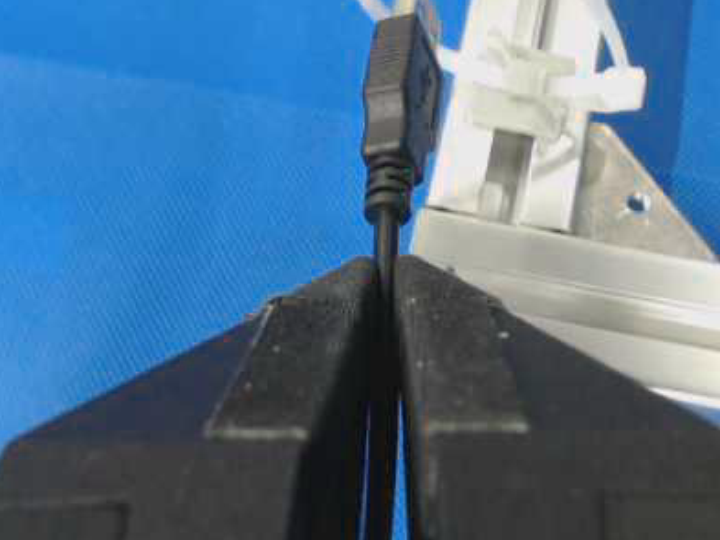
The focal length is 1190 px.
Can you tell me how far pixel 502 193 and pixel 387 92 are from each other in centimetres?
7.5

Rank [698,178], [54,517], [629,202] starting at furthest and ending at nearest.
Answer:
[698,178] → [629,202] → [54,517]

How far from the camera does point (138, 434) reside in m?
0.083

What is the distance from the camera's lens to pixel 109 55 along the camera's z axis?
285 mm

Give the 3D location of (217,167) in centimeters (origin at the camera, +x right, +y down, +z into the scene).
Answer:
(-3.2, -2.3, 27.0)

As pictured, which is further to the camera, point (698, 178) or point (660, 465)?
point (698, 178)

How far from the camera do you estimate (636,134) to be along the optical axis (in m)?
0.271

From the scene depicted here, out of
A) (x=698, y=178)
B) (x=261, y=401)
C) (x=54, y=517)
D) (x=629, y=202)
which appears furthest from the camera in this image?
(x=698, y=178)

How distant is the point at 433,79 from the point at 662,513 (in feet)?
0.367

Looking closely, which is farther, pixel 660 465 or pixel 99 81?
pixel 99 81

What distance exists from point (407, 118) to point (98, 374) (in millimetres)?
112

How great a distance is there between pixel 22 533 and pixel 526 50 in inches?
7.37

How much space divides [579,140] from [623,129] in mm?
40

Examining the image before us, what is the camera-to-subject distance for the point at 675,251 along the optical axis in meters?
0.232

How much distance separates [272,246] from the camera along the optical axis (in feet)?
0.856

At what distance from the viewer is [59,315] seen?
0.255 metres

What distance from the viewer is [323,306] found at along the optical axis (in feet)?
0.422

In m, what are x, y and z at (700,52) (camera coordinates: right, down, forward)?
(0.081, -0.052, 0.281)

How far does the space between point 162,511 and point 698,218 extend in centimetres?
20.8

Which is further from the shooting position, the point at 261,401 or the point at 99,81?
the point at 99,81

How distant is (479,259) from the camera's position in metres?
0.228

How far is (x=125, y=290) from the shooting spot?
0.845ft

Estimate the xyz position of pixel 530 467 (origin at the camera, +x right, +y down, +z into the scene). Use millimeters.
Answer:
(11, 13, 79)
